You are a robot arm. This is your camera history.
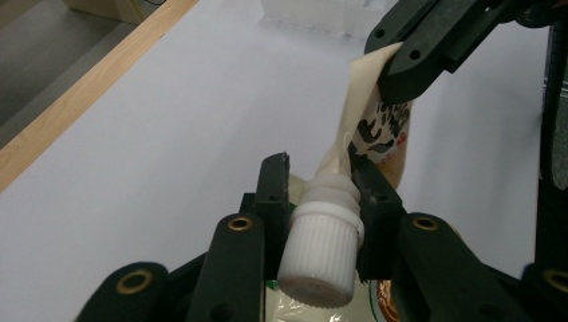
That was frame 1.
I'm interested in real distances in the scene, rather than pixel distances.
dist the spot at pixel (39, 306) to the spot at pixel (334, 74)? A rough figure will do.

15in.

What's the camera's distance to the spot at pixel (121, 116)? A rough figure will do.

14in.

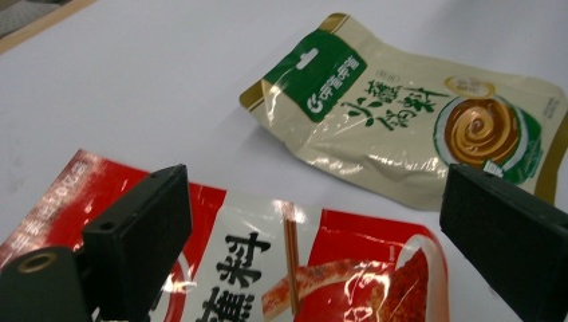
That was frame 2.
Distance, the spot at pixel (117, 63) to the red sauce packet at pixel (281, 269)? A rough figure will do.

10in.

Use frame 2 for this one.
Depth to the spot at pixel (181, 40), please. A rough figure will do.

11in.

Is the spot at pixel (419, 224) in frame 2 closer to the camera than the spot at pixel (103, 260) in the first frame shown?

Yes.

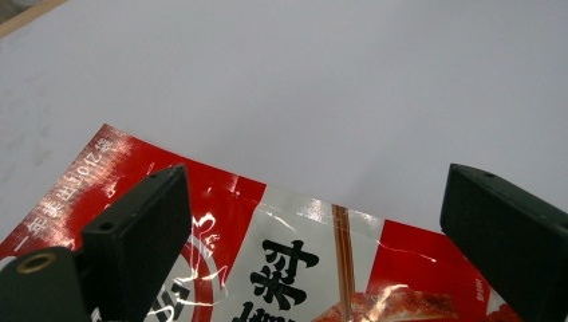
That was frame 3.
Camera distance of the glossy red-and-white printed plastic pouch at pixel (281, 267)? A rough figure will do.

5in.

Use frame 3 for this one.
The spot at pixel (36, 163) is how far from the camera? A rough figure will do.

7in.

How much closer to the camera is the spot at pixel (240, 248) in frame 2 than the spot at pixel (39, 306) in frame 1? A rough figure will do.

4in.

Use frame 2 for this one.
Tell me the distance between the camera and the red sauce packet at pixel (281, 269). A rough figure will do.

5in.

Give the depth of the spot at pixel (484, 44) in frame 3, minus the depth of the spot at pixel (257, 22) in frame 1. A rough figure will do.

-10in.

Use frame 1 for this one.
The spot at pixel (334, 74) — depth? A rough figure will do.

14in.

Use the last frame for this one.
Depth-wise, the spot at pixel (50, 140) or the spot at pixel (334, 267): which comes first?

The spot at pixel (334, 267).

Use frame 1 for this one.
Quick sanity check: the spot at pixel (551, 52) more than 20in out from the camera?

No.

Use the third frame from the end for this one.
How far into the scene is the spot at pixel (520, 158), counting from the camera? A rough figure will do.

11in.

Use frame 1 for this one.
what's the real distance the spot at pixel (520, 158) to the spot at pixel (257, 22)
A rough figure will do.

15in.

